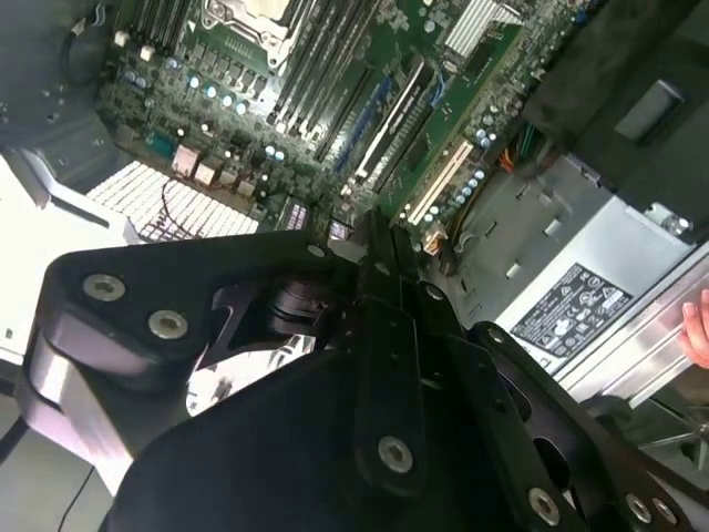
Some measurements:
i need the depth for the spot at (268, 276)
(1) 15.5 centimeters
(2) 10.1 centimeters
2
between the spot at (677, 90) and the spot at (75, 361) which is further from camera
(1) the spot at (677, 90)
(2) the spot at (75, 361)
1
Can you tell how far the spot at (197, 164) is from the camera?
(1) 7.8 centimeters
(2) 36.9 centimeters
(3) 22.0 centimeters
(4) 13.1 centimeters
2
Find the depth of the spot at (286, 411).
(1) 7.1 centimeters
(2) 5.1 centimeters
1
